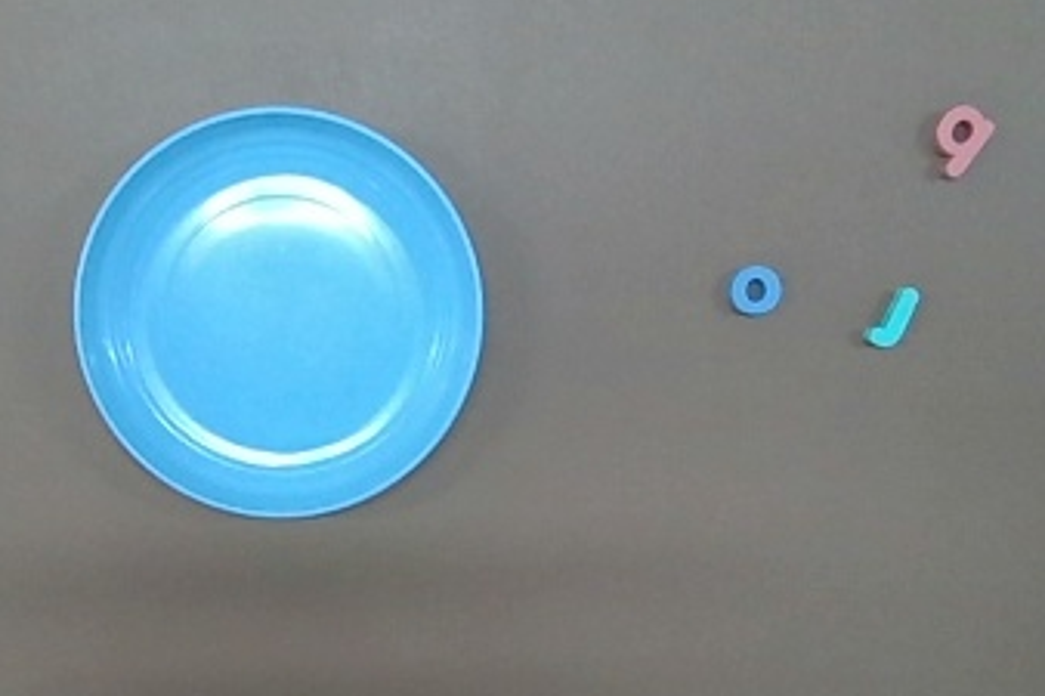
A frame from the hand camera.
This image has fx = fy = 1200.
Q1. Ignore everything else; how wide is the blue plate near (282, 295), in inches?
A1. 7.7 inches.

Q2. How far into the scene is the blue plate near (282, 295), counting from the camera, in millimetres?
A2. 593 millimetres.

